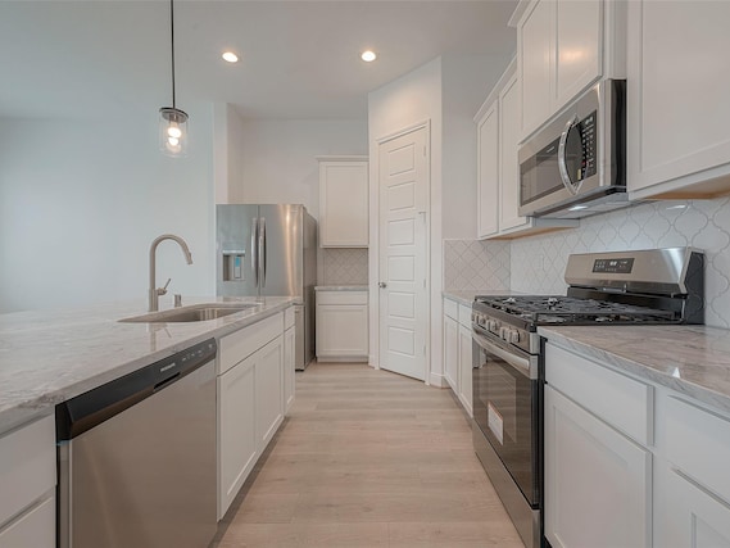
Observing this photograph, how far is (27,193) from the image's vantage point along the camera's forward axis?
16.5 ft

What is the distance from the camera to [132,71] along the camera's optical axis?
379 centimetres

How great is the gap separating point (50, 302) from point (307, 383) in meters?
4.21

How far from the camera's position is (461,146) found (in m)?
3.31

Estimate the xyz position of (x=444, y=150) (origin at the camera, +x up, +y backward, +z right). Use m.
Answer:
(1.17, -3.31, 0.76)

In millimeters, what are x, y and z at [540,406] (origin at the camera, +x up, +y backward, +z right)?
(-483, -1252, 644)

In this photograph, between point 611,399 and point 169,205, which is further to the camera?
point 169,205

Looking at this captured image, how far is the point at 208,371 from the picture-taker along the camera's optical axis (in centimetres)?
131

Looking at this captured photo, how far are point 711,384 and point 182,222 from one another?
17.7 ft

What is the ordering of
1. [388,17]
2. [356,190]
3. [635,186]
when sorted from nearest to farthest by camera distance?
[635,186], [388,17], [356,190]

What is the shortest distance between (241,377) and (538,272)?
2.14 meters

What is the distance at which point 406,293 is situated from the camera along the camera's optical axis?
11.9ft

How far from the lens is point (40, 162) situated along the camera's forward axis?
5026 millimetres

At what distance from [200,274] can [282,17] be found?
3251 mm

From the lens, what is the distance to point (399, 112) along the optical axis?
3733 millimetres

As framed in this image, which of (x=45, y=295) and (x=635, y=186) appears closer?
(x=635, y=186)

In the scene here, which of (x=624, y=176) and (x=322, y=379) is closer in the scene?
(x=624, y=176)

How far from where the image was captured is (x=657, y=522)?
2.48ft

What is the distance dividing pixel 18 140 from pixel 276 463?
5.94 metres

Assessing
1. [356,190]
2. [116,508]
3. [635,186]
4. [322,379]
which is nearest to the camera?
[116,508]

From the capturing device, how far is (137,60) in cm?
361

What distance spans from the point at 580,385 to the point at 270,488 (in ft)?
5.20

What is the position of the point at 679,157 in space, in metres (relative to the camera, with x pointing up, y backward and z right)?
(0.34, -0.98, 0.92)
